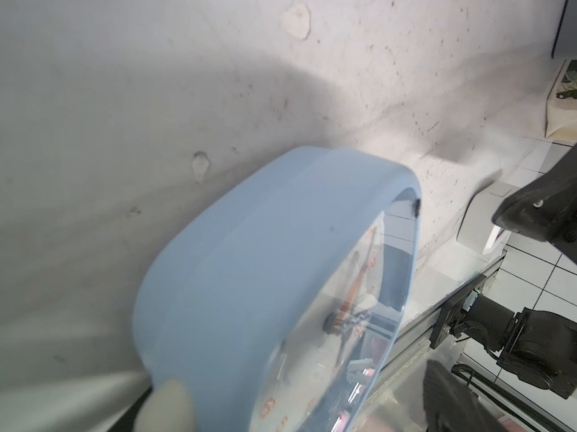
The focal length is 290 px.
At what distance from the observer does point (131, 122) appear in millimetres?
63

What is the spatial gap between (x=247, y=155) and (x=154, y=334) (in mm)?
50

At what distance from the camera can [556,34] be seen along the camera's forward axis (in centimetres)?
27.3

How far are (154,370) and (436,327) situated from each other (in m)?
0.416

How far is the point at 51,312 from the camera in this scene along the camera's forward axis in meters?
0.069

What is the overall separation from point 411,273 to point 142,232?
9.8cm

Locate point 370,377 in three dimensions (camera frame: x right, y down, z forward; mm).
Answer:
(38, 70, 133)

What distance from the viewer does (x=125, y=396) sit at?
0.092 meters

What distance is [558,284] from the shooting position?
57.7 centimetres

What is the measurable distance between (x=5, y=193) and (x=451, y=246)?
334 millimetres

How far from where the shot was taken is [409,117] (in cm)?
13.8

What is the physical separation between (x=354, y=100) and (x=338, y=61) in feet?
0.055

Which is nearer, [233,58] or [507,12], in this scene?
[233,58]

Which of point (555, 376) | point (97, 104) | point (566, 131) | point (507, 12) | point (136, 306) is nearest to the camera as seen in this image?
point (97, 104)

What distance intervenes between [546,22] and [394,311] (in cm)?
28.6

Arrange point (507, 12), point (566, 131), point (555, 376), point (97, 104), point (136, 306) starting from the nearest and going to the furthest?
point (97, 104), point (136, 306), point (507, 12), point (555, 376), point (566, 131)

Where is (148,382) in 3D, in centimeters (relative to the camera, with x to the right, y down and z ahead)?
(-4.5, 5.1, 9.6)

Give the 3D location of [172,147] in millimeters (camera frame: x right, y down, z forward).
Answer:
(-28, -16, 71)

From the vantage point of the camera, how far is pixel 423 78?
13.4cm

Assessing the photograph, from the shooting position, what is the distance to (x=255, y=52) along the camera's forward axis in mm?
75

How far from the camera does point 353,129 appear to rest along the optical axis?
11.3 cm

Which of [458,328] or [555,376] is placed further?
[458,328]

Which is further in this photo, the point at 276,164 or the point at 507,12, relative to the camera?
the point at 507,12
